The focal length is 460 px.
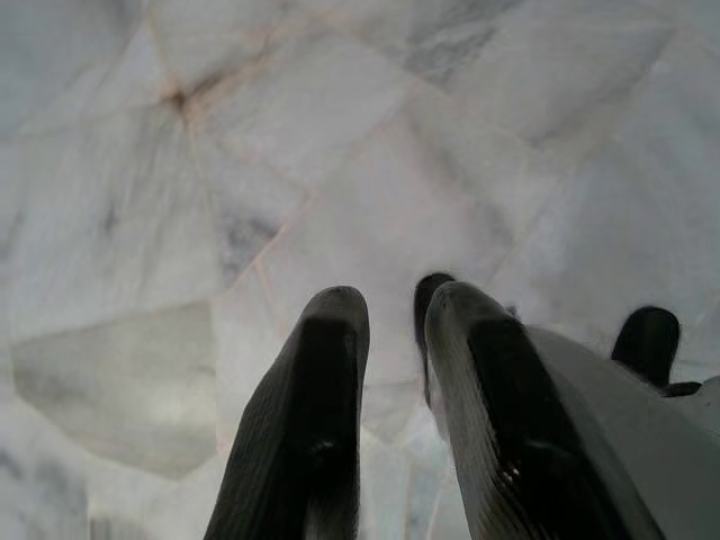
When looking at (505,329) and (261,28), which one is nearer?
(505,329)

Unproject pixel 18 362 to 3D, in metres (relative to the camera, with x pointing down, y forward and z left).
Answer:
(0.153, 0.746, 0.565)

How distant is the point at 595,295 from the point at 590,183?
155 millimetres

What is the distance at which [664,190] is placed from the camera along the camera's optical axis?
623 mm

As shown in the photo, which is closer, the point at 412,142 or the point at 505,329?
the point at 505,329

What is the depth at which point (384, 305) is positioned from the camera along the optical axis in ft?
2.187

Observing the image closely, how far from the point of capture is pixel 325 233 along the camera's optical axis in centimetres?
68.1

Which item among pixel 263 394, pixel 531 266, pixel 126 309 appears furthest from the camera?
pixel 126 309

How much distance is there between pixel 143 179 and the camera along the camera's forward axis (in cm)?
72.5

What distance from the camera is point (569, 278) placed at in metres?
0.635

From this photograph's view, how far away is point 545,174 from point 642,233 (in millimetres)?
154

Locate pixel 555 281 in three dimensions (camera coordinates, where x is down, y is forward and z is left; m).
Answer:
(0.017, 0.637, -0.267)

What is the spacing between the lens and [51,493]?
73.5cm

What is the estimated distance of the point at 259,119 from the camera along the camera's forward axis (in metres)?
0.698

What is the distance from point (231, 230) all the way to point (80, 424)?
0.400 m

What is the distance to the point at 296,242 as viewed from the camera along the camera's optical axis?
68.6 cm

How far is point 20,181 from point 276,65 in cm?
48.6

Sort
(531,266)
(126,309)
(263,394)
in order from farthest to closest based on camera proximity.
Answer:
(126,309)
(531,266)
(263,394)

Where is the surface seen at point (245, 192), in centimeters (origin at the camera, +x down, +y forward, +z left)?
(-11.6, 69.8, 17.9)

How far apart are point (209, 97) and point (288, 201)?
211 mm

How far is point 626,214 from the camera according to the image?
2.062 feet

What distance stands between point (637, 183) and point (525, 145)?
15.9cm

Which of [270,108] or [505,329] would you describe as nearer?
[505,329]
